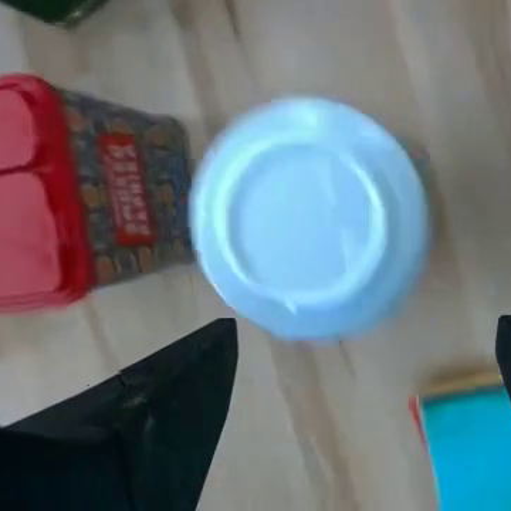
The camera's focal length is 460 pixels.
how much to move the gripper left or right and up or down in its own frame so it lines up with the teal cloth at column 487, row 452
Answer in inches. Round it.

2 inches to the right, 3 inches down

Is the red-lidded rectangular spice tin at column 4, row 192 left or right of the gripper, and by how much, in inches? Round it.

4 inches to the left

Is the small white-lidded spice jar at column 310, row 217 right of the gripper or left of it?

left

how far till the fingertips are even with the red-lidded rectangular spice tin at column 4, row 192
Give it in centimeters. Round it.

approximately 3 centimeters

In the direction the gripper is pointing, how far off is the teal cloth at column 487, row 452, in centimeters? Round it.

approximately 4 centimeters

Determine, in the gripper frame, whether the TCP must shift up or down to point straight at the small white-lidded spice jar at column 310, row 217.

up

